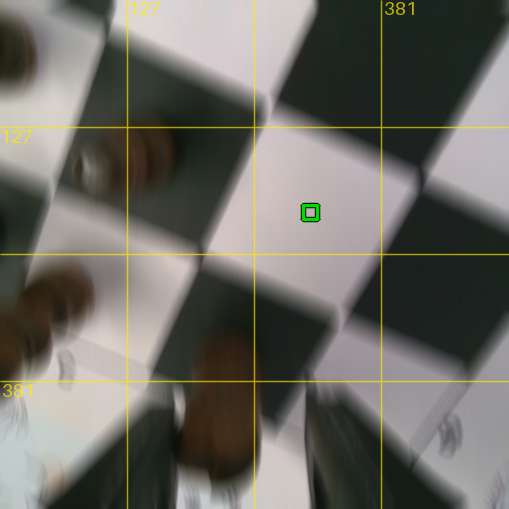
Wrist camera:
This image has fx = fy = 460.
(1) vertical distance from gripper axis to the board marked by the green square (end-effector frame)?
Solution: Up: 0.037 metres
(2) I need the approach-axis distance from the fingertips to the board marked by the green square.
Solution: ~0.027 metres
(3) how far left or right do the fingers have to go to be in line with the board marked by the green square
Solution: Right: 0.013 metres
